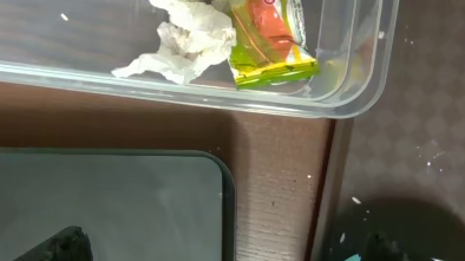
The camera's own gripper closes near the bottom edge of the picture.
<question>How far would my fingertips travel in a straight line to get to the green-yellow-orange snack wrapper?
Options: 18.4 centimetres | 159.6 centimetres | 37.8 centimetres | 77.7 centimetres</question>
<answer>18.4 centimetres</answer>
